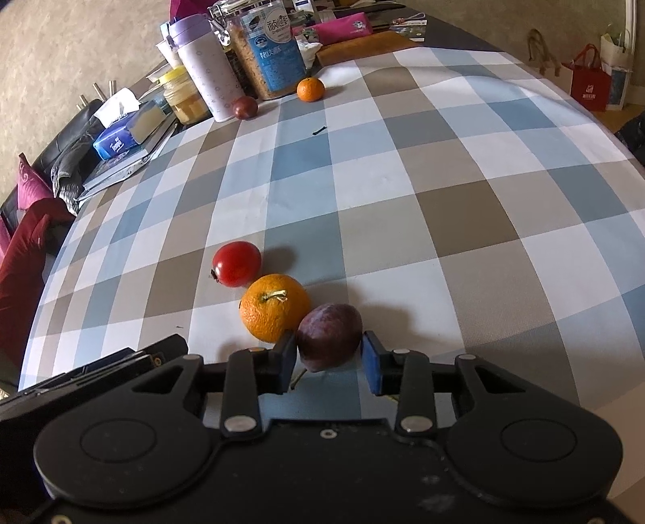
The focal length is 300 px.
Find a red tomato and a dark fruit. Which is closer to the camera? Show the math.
Red tomato: pixel (236, 260), depth ≈ 20.5 cm
Dark fruit: pixel (330, 333), depth ≈ 13.1 cm
Comparison: 13.1 < 20.5
Closer to the camera: dark fruit
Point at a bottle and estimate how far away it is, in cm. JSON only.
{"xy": [198, 46], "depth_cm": 31.5}
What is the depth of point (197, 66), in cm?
33.8
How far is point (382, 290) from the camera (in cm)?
18.9
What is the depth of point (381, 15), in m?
0.65
